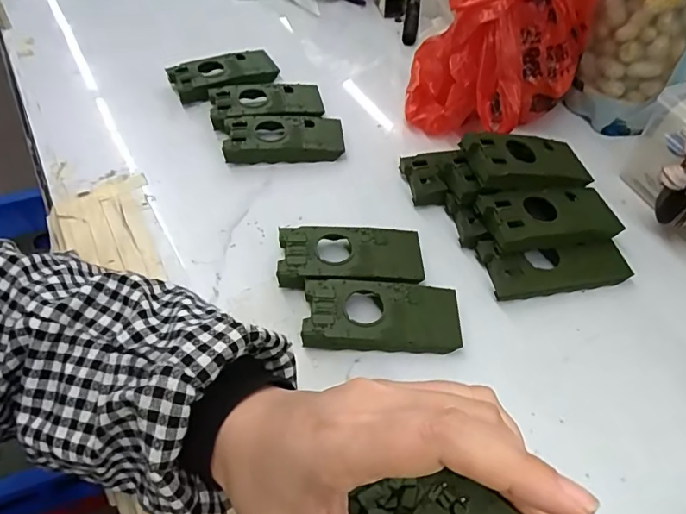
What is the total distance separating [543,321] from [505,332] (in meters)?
0.031

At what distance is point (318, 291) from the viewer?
34.0 cm

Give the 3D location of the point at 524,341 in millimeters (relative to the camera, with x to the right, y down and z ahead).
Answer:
(123, 57, 339)

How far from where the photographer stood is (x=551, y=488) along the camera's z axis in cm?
14.2

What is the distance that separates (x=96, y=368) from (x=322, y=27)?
0.528 metres

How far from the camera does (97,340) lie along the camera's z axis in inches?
10.26

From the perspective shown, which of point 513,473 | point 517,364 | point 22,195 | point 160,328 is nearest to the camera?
point 513,473

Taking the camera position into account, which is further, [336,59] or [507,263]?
[336,59]

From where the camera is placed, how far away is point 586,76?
18.11 inches

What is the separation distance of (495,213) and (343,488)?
0.798 feet

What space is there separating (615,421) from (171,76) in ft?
1.534

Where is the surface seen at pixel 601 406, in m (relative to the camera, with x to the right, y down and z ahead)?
(0.163, 0.094, 0.314)

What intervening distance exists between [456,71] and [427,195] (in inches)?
4.14

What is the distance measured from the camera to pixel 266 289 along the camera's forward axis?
0.364 metres

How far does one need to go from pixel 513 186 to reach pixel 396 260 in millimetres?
106

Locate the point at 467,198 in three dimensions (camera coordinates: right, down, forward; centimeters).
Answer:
(9.3, -4.4, 37.3)

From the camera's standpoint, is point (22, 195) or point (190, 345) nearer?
point (190, 345)

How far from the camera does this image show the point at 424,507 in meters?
0.179

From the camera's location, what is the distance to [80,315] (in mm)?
266

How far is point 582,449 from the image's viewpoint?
11.73 inches

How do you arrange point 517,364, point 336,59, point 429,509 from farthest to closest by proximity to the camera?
point 336,59 > point 517,364 > point 429,509

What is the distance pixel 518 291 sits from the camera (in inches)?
13.77
